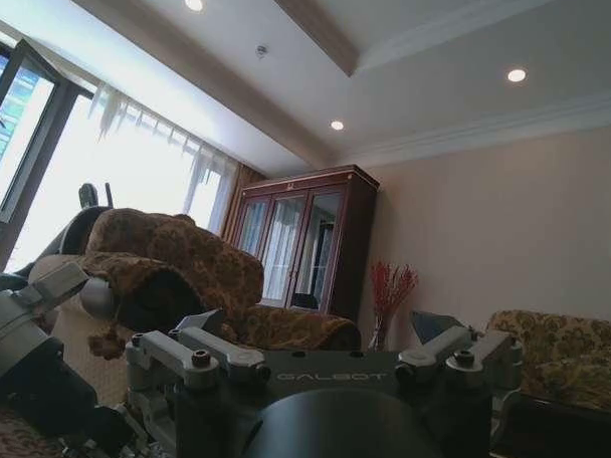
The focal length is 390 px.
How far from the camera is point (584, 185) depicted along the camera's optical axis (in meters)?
2.571

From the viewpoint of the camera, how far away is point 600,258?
2.378 m

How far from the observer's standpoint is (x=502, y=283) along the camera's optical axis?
8.839 ft

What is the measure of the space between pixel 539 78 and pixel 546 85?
9.5 cm

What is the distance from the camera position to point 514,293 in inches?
103.33

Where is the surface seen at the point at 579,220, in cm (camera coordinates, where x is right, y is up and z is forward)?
(174.9, 5.5, 251.8)

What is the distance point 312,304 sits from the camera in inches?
128.88

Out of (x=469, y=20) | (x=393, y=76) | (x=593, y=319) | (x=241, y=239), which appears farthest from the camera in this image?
(x=241, y=239)

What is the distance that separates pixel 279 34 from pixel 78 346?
7.665 feet

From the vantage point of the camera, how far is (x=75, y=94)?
337.0 centimetres

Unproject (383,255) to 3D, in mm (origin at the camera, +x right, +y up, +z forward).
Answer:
(668, -230, 3403)

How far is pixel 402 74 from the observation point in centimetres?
287.1

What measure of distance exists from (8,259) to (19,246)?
120mm

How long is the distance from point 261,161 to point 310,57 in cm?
153.5

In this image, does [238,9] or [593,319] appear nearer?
[593,319]

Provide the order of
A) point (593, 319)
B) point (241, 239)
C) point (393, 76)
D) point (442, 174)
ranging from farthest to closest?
point (241, 239)
point (442, 174)
point (393, 76)
point (593, 319)

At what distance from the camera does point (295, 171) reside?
432.1cm

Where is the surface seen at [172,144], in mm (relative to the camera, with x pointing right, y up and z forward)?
(-1337, 853, 3906)

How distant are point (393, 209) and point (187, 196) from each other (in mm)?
2053

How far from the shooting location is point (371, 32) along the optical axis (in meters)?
2.734

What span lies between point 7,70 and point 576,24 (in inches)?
154.13

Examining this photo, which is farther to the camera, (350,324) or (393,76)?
(393,76)

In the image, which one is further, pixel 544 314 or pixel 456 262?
pixel 456 262
